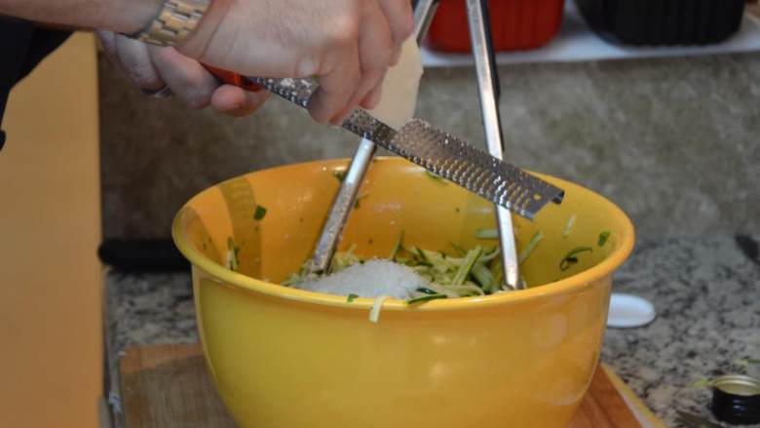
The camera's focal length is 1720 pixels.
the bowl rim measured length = 26.5cm
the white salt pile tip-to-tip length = 8.5cm
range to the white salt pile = 111.6cm
